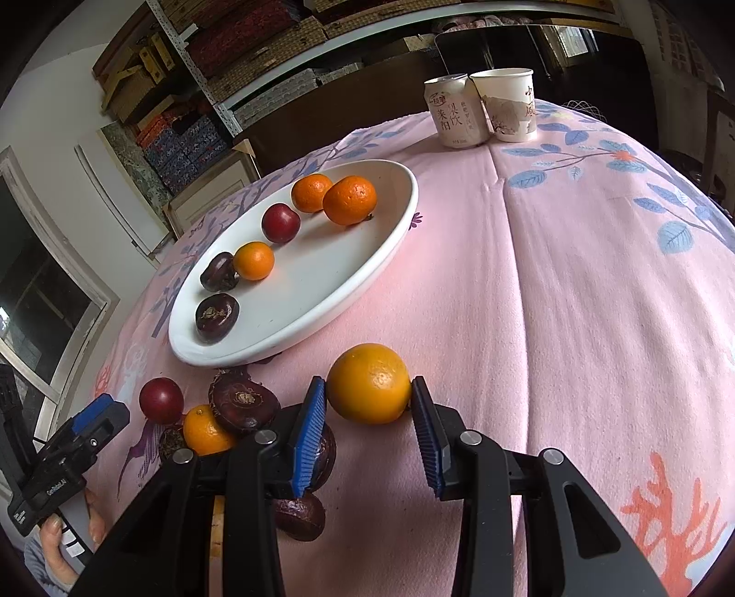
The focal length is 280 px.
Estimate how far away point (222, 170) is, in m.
1.040
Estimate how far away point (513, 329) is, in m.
0.127
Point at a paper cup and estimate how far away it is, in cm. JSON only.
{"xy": [506, 90], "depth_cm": 19.5}
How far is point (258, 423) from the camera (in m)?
0.128
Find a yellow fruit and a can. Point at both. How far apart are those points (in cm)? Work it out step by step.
Yellow fruit: pixel (368, 382), depth ≈ 10.8 cm
Can: pixel (453, 98), depth ≈ 23.3 cm
Offset in the image plane ≈ 27.6 cm
Depth offset = 23.3 − 10.8 = 12.5 cm
Straight-line distance = √(offset in the image plane² + depth offset²) = √(27.6² + 12.5²) = 30.3 cm
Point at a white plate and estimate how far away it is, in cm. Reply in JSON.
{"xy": [330, 264], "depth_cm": 21.7}
